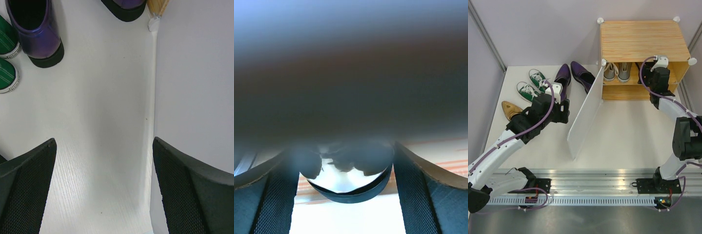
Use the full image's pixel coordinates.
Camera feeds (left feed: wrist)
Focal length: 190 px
From the fingertips, the distance to the purple shoe at [36, 29] comes to 24 cm.
